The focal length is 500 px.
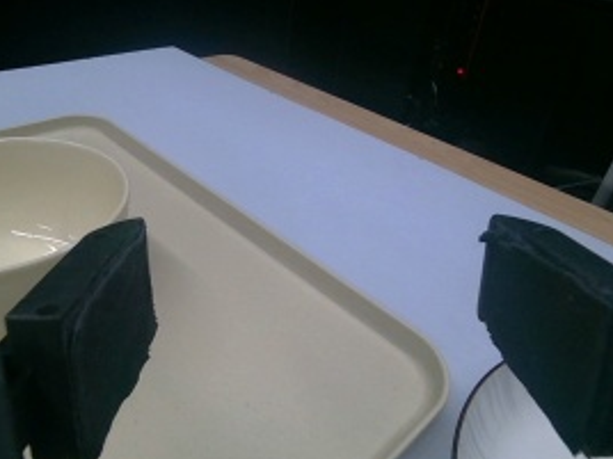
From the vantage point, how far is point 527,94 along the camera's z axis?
1.67m

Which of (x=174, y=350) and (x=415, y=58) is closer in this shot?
(x=174, y=350)

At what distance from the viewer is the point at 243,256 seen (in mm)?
312

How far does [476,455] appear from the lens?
0.677 feet

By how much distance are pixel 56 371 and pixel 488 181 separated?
0.47 m

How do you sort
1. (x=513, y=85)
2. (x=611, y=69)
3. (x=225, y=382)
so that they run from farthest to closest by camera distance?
(x=513, y=85), (x=611, y=69), (x=225, y=382)

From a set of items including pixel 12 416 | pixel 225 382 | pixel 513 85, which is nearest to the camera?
pixel 12 416

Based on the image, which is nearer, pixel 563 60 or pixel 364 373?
pixel 364 373

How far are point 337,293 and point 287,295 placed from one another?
0.03m

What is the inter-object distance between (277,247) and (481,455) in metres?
0.16

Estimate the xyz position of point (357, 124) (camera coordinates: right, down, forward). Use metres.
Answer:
(0.057, -0.118, 0.558)

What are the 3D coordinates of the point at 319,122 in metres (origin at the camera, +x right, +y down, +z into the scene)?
(0.012, -0.110, 0.507)

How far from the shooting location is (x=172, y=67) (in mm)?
596

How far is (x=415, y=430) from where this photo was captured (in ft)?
0.70

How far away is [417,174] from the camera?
1.439 ft

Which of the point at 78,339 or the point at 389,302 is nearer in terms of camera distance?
the point at 78,339

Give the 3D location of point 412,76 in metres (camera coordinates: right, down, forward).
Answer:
(0.342, -0.497, 1.622)

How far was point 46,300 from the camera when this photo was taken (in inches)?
2.52

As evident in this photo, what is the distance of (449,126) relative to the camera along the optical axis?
1970mm

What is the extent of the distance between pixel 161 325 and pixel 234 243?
8.4cm

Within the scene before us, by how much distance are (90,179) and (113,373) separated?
0.743 feet

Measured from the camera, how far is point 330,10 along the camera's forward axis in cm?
155.0

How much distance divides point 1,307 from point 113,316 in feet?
0.51
